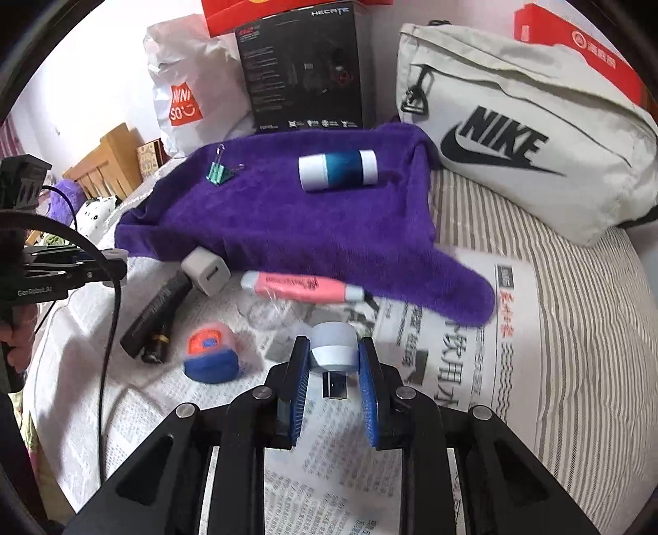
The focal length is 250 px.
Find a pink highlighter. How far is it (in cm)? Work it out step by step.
Location: (300, 286)
Endpoints: (302, 301), (304, 275)
Apparent size = sqrt((304 - 302)^2 + (301 - 275)^2) = 26 px
Physical size ≈ 1.8 cm
Distance = focal length * physical size / apparent size = 250 * 1.8 / 26 = 17.3 cm
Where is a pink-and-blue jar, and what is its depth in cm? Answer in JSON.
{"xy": [210, 354], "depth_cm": 13.1}
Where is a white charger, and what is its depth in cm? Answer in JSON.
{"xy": [206, 272], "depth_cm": 17.1}
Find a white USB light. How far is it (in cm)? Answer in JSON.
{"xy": [333, 350], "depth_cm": 10.7}
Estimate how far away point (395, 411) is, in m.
0.073
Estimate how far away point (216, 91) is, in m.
0.313
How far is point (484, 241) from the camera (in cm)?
19.3
